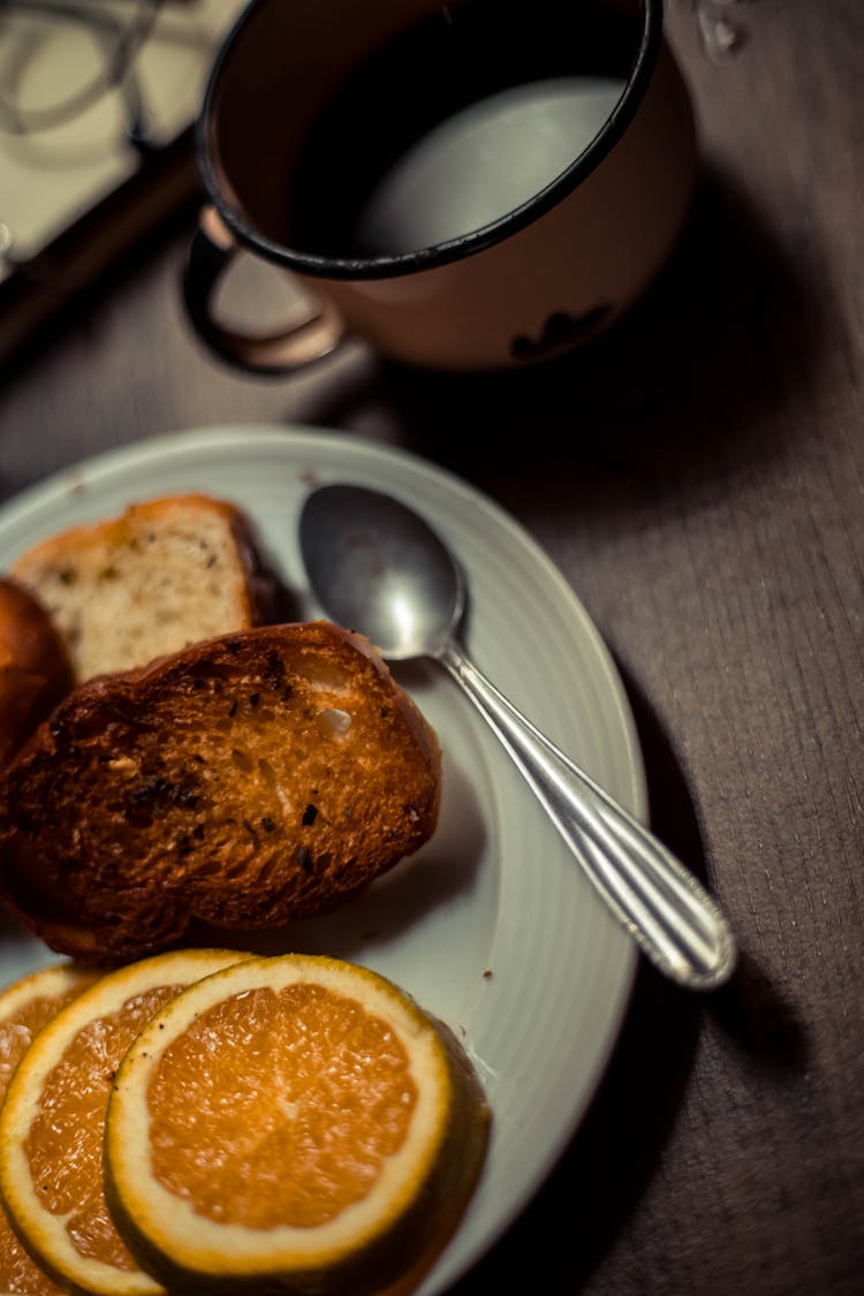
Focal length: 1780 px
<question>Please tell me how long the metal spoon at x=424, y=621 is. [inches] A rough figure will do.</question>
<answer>Somewhere around 5 in.</answer>
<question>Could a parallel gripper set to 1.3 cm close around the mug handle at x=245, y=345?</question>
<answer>no</answer>
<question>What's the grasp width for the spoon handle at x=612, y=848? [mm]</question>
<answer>I'd say 13 mm.</answer>
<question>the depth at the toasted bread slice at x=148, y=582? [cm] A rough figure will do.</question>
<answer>That's 41 cm.</answer>
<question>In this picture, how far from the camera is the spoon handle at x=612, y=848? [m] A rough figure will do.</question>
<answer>Its depth is about 0.34 m.</answer>
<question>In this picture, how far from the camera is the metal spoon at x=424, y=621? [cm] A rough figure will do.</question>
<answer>The metal spoon at x=424, y=621 sits about 38 cm away.</answer>
